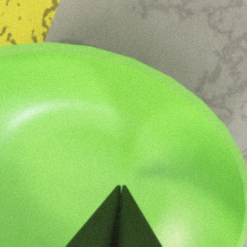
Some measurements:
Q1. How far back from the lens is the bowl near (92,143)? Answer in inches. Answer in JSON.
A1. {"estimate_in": 5.4}

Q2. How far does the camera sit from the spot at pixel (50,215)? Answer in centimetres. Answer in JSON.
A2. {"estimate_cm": 16.0}

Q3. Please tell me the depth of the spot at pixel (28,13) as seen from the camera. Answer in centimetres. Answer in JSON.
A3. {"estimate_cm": 11.6}

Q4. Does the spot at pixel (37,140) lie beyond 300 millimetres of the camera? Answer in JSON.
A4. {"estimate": false}

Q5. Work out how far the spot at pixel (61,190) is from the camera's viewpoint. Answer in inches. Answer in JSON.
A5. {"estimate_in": 6.0}

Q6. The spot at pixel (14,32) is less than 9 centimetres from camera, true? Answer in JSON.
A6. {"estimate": false}

